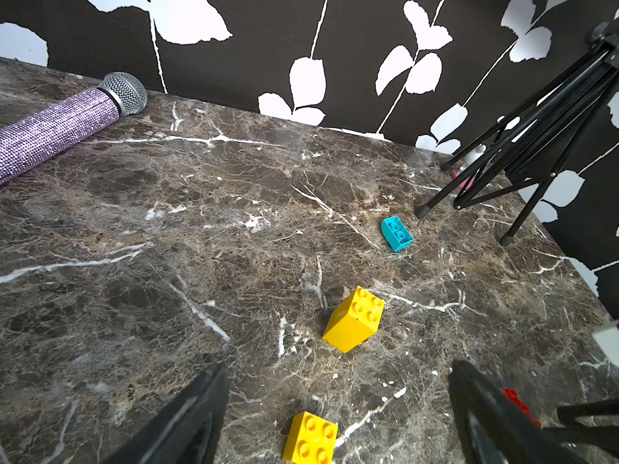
Should the gripper head right in the camera's view if it wants to get sideways closer to the blue brick located at x=396, y=234? Format: JSON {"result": "yes"}
If the glittery purple microphone tows the blue brick located at x=396, y=234 behind it, which way is the pair heading in the image, right or left? Format: JSON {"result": "left"}
After mirroring the image left-to-right, would the tall yellow lego brick located at x=353, y=326 sit to the right or left of the glittery purple microphone? Format: JSON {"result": "left"}
If a fog effect that thickens with distance were added to this image, which of the blue brick located at x=396, y=234 or the tall yellow lego brick located at x=353, y=326 would look more washed out? Format: JSON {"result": "the blue brick"}
Scanning the photo from top to bottom, do you reach the blue brick located at x=396, y=234 after the glittery purple microphone? Format: JSON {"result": "yes"}
